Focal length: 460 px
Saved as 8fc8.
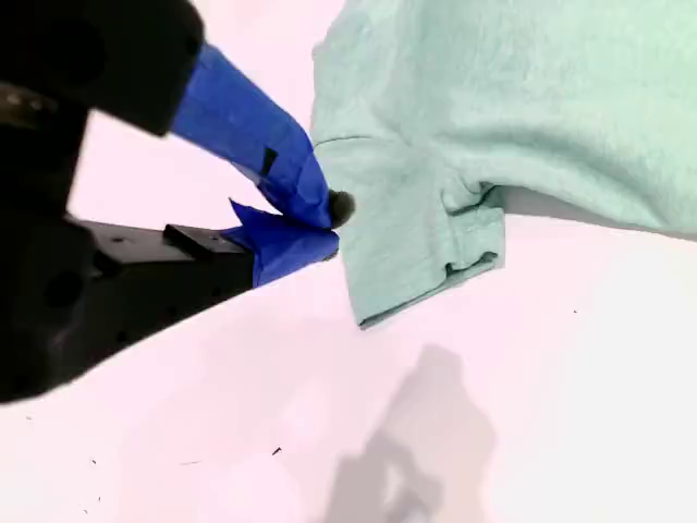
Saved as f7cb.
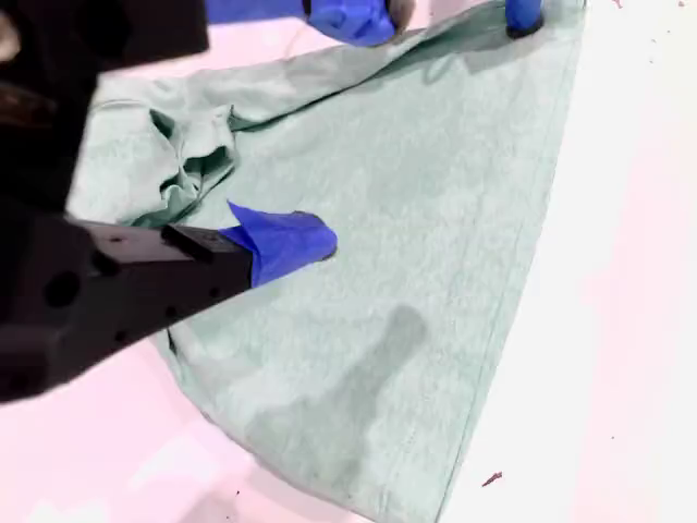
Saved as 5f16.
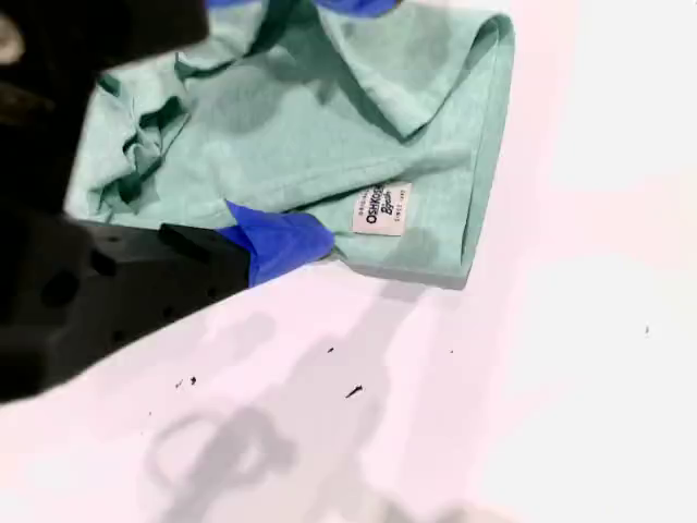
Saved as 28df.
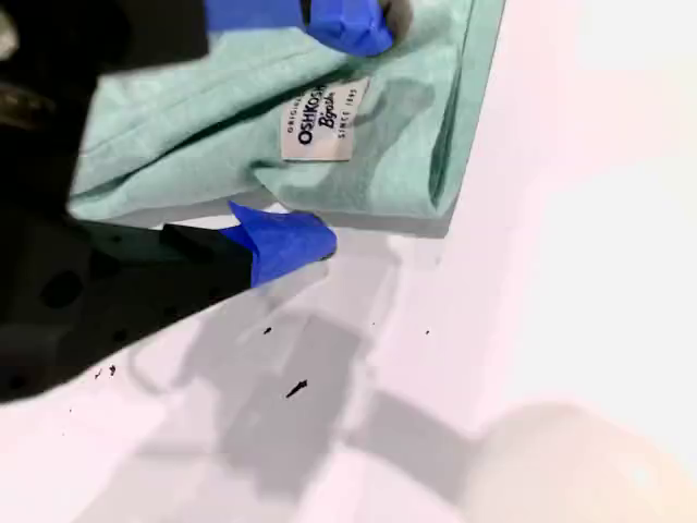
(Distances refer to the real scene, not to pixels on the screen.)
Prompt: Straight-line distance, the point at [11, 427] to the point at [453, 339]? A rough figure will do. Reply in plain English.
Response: roughly 18 centimetres

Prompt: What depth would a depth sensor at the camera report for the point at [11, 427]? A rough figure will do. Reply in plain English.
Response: Estimated at 18 centimetres.

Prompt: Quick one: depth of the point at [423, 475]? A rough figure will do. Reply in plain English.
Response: Depth: 11 centimetres.

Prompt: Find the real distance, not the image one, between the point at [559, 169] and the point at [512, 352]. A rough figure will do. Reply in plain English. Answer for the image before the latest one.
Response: roughly 7 centimetres

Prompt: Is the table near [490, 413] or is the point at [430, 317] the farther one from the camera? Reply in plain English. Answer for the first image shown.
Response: That would be the point at [430, 317].

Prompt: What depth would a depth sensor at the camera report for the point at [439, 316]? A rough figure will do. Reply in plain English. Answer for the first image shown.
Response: Roughly 17 centimetres.

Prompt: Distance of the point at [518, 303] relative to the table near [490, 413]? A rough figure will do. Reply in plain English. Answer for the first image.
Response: My estimate is 4 centimetres.

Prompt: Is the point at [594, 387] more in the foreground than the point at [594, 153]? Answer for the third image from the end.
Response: Yes

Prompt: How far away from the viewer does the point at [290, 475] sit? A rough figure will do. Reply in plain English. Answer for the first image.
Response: About 19 centimetres from the camera.

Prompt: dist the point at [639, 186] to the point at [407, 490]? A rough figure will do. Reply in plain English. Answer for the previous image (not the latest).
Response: I'd say 13 centimetres.

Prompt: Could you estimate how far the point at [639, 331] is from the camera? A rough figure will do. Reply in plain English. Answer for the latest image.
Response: Depth: 9 centimetres.

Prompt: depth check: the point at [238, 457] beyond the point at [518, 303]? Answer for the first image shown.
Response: Yes

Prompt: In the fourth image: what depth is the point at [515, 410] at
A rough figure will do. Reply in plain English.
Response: Maybe 10 centimetres.

